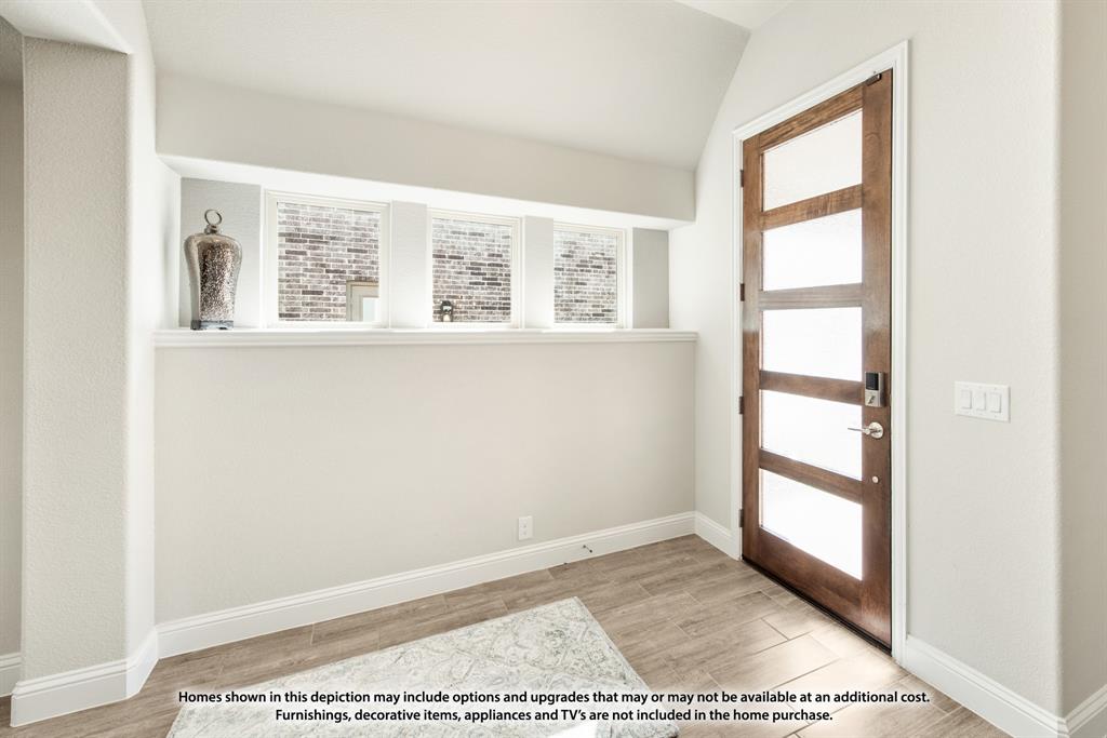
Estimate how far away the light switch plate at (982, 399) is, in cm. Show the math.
Edges: (954, 399), (1009, 404)
Actual size ≈ 20.3 cm
Size in pixels = √((1009 − 954)² + (404 − 399)²) = 55 px
Focal length ≈ 430 px
Depth = focal length × actual size ÷ size in pixels = 430 × 20.3 ÷ 55 = 158.7 cm
